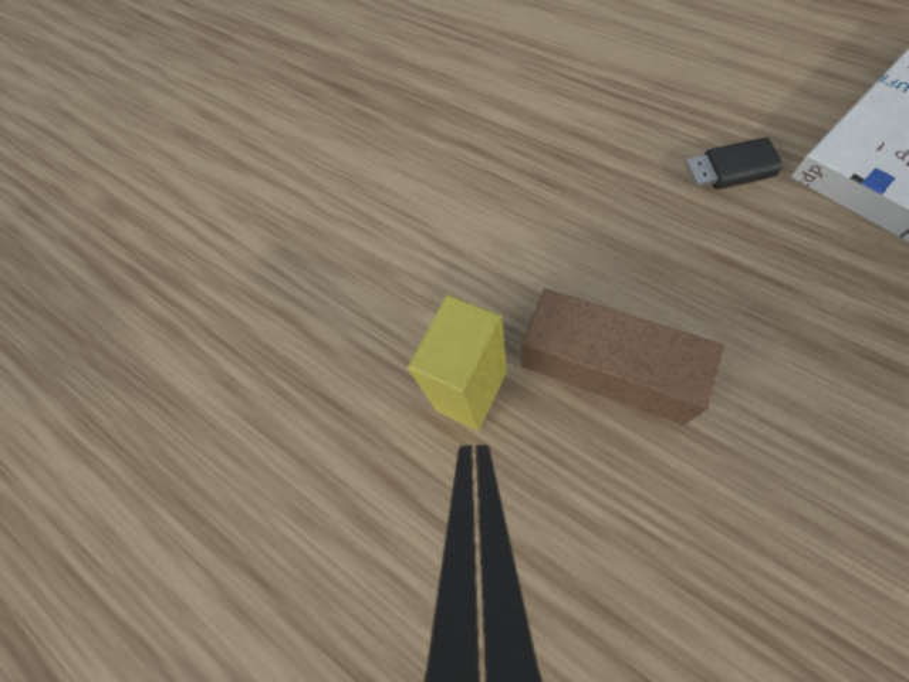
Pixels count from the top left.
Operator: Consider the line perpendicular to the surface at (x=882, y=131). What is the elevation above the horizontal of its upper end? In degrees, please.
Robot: 90 degrees
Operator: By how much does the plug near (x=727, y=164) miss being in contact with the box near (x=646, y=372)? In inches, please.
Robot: 3.2 inches
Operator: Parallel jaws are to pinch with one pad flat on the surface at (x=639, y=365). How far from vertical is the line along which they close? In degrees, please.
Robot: 0 degrees
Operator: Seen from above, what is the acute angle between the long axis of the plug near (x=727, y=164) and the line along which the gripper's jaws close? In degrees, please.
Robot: 9 degrees
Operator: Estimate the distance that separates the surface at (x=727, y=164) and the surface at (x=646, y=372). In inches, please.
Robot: 4.5 inches
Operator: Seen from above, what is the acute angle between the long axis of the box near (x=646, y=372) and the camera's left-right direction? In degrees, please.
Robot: 24 degrees
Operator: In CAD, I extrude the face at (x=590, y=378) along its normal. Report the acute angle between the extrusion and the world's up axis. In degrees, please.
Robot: 90 degrees
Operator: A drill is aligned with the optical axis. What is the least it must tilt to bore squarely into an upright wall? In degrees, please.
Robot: 67 degrees
